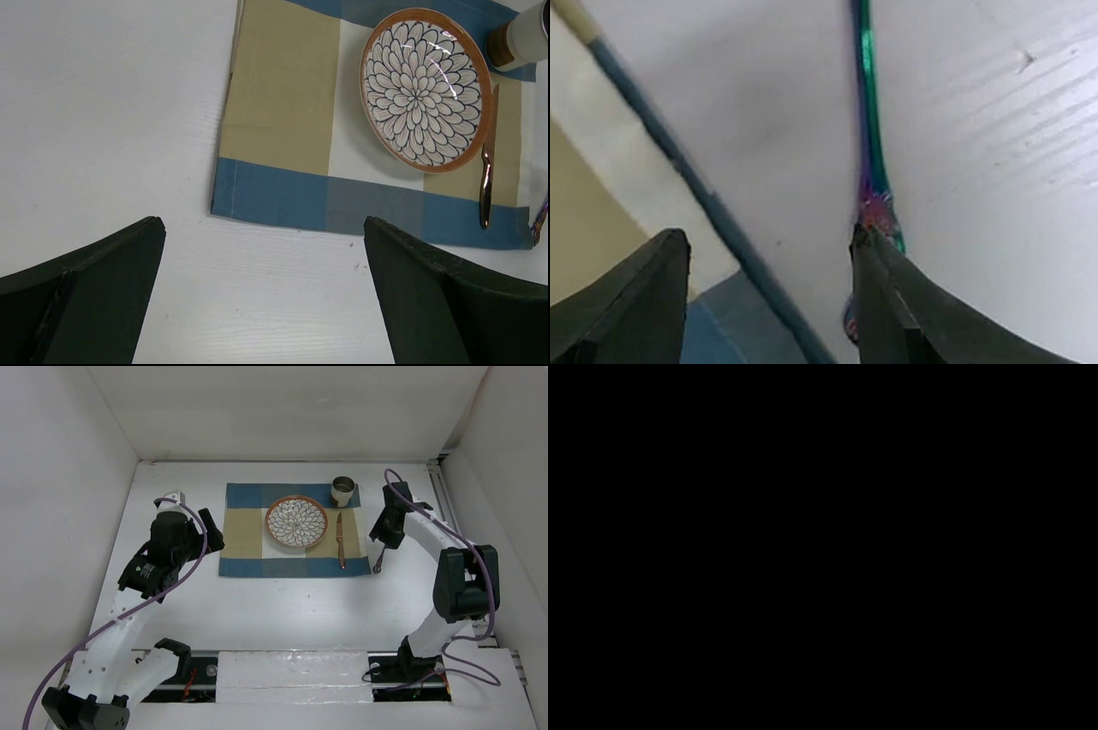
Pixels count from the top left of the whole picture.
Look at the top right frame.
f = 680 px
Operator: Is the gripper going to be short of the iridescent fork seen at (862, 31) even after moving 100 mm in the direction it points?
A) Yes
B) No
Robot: B
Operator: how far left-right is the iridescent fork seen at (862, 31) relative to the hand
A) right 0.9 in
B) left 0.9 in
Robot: A
